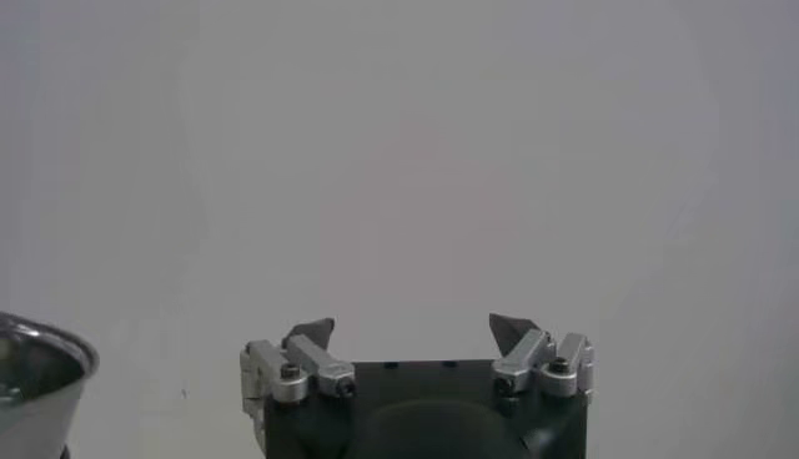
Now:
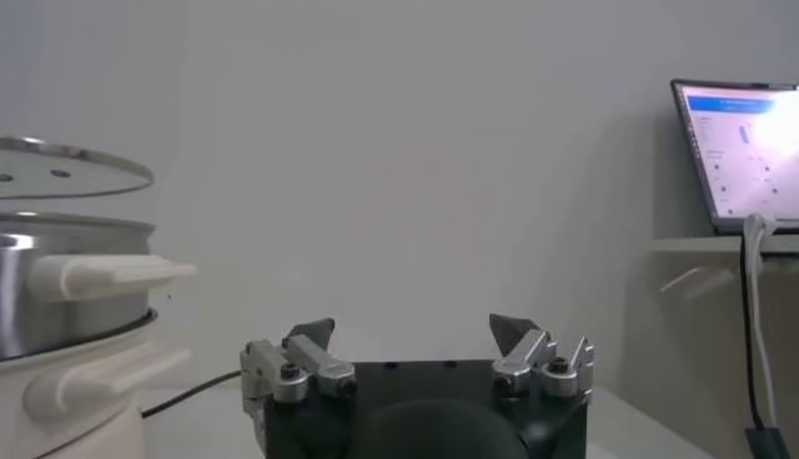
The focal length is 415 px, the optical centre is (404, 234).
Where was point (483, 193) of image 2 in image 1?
[579, 329]
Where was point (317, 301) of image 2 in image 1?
hidden
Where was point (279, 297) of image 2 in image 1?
hidden
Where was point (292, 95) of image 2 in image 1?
[354, 181]
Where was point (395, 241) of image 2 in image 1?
hidden
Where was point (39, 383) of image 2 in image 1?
out of view
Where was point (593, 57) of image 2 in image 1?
[760, 160]
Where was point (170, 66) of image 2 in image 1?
[233, 142]
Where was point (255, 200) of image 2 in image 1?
[293, 297]
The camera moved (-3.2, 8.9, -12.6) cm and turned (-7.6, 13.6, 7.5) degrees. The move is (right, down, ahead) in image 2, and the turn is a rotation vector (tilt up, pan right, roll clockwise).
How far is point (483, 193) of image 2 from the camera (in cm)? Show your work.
In image 1: (579, 329)
Lens distortion: small
With the camera's turn undone = (579, 329) rotated by (7.6, -13.6, -7.5) degrees = (476, 253)
Disparity in y = 253 - 193 = 60 px
Pixels from centre = 253 - 234 = 19 px
Depth = (focal length * move down - pixels from centre * move ahead) / disparity = (415 * 8.9 - 19 * (-12.6)) / 60 = (3693.5 - (-239.4)) / 60 = 3932.9 / 60 = 65.5 cm
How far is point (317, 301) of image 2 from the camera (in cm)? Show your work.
In image 1: hidden, so can't triangulate
Depth: about 61.8 cm
